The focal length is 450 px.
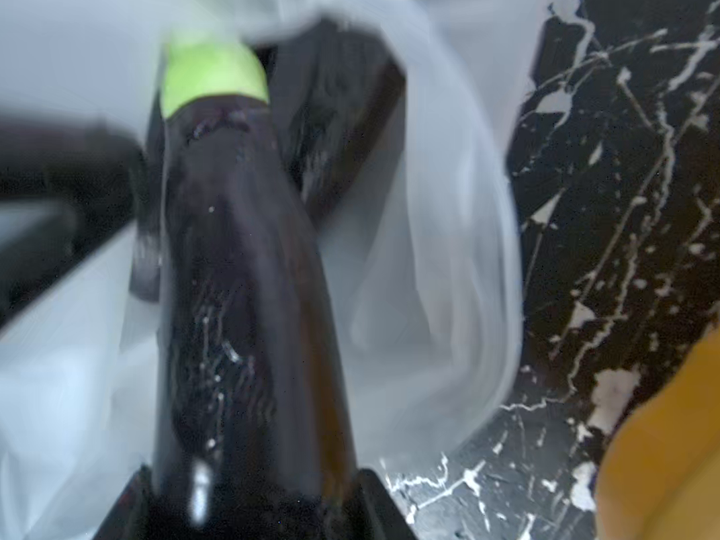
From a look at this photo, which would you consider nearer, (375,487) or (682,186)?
(375,487)

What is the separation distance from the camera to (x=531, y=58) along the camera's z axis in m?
0.163

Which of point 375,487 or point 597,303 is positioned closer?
point 375,487

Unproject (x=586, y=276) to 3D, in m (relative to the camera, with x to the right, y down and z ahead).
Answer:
(0.069, 0.001, 0.164)

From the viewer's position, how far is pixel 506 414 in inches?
6.65

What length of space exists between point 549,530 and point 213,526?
0.444 ft

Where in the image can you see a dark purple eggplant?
(240, 260)

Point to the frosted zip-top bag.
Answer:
[436, 176]

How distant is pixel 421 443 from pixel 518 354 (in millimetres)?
44

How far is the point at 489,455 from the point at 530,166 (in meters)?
0.092

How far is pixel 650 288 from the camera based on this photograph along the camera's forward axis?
0.162m

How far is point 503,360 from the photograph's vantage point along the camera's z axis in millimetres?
167

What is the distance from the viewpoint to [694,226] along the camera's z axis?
0.525 ft

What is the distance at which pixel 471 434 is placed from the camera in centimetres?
17.1

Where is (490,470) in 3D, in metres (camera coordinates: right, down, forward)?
(0.041, 0.062, 0.171)

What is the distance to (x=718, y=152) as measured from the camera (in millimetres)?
159

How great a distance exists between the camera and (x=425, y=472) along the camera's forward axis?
0.174m

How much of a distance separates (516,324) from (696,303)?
0.048 meters
